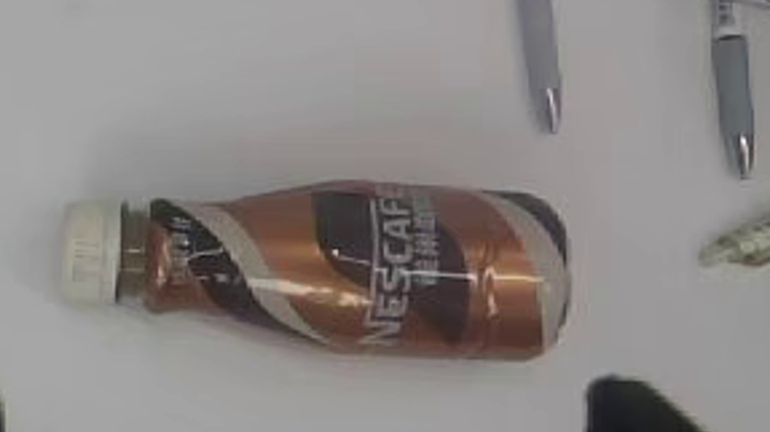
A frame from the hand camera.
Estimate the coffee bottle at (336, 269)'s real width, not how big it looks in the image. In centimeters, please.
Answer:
around 5.1 centimeters
